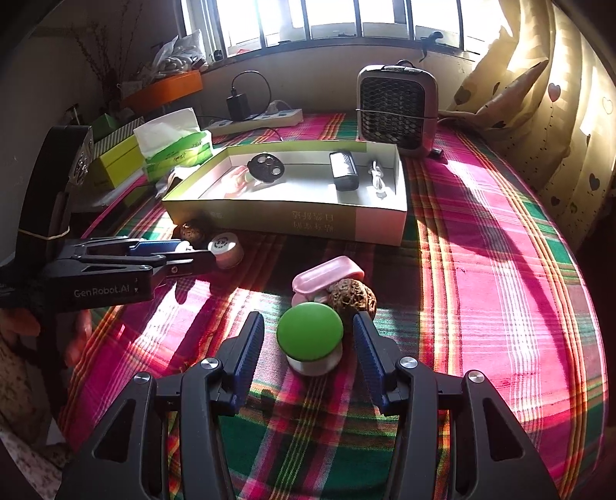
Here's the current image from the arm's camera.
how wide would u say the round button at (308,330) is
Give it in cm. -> About 3.3 cm.
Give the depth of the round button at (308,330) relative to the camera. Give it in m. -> That's 0.114 m.
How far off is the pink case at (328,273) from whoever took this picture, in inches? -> It's about 5.7 in away.
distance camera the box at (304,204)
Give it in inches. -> 6.9 in from the camera.
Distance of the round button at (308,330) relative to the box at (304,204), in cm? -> The distance is about 9.9 cm.
